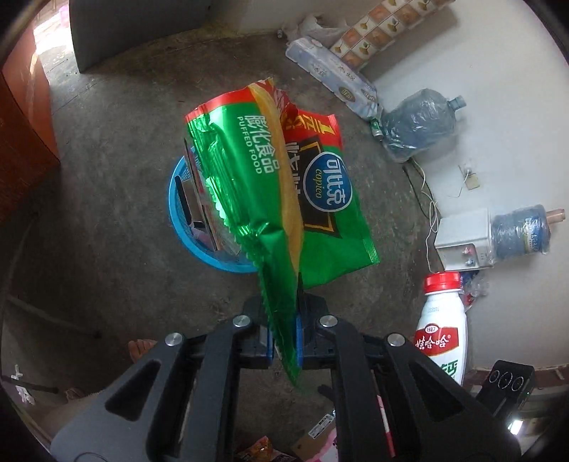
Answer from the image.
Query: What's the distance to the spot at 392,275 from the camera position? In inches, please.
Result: 33.1
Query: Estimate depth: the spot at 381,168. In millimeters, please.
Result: 920
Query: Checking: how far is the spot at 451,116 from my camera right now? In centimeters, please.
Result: 66.4
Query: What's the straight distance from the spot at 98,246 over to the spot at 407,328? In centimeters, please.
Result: 124.2
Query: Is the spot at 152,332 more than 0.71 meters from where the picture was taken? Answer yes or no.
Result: no
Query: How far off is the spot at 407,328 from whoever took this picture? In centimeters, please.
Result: 86.5
